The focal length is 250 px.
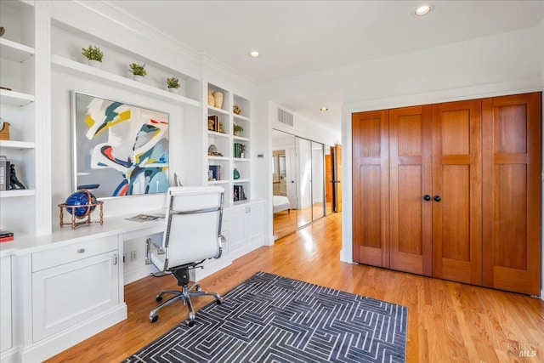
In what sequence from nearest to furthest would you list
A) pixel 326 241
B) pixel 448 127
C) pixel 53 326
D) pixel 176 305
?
pixel 53 326 → pixel 176 305 → pixel 448 127 → pixel 326 241

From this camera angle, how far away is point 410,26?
8.73ft

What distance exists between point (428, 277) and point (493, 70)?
2453mm

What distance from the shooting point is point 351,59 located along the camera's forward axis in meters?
3.43

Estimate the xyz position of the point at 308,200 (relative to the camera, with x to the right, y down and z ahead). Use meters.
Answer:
(0.92, 0.46, 6.24)

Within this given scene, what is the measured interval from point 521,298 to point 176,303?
11.2ft

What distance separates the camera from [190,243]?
2146 millimetres

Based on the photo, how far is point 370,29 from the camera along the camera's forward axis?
2.71m

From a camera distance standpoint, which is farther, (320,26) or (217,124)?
(217,124)

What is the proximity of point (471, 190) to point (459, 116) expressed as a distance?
842 millimetres

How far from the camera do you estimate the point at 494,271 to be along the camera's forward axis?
2688 mm

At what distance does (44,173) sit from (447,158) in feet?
12.9

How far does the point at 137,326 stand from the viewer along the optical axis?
208 cm

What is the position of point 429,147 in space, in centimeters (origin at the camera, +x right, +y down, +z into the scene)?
(187, -40, 298)

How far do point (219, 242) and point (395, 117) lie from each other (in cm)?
259

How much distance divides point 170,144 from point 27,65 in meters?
1.56

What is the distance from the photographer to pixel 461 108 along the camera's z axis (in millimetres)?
2826

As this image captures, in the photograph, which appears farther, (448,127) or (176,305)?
(448,127)

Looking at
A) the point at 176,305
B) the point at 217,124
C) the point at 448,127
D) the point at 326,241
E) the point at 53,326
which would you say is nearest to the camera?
the point at 53,326

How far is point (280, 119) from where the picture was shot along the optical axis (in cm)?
472

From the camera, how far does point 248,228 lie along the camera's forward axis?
395 centimetres

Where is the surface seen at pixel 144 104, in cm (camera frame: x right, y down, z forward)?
(-156, -94, 305)

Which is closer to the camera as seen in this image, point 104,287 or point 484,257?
point 104,287
